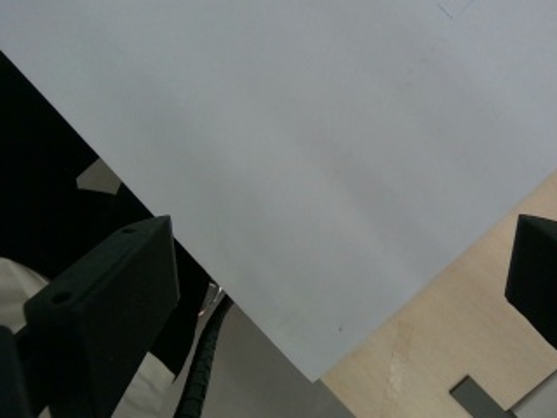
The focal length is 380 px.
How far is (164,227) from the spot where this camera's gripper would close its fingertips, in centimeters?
4.8

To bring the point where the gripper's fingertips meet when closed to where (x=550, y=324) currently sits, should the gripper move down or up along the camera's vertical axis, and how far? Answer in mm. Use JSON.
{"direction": "down", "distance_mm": 20}

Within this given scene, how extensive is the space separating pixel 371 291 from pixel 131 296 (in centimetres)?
25.4

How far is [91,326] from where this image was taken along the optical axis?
0.06 meters

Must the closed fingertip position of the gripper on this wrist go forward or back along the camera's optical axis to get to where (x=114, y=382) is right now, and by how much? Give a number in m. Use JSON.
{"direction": "back", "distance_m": 0.040}

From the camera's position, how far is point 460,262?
0.31 metres

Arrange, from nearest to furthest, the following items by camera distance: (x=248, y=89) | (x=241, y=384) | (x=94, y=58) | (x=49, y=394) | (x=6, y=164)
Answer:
(x=49, y=394) < (x=248, y=89) < (x=94, y=58) < (x=6, y=164) < (x=241, y=384)

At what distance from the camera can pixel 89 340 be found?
6.4cm

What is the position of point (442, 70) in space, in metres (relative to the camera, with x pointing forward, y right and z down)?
(0.286, 0.129, -0.109)

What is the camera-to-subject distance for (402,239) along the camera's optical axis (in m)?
0.30

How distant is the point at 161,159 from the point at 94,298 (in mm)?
279

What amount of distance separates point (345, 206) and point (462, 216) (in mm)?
92

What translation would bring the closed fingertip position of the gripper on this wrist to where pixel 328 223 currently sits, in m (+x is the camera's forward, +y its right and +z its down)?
(0.196, 0.023, 0.006)

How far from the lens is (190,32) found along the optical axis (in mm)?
320

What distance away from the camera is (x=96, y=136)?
0.34 meters

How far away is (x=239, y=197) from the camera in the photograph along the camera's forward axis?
0.32 meters

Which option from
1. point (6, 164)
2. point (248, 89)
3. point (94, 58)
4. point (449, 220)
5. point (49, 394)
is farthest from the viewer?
point (6, 164)

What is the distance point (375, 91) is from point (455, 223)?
0.12 m

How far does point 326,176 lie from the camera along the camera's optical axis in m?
0.31

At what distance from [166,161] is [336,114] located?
0.487 ft

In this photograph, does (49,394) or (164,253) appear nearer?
(49,394)

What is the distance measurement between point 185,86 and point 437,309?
0.29 metres

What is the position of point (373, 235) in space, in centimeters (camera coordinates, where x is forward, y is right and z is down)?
(30.1, 7.7, 2.2)

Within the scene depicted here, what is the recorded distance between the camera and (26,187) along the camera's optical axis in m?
0.50

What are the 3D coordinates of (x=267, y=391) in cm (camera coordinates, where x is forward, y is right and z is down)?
(107.4, -3.0, 51.5)

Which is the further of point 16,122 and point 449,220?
point 16,122

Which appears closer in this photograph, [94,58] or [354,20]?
[354,20]
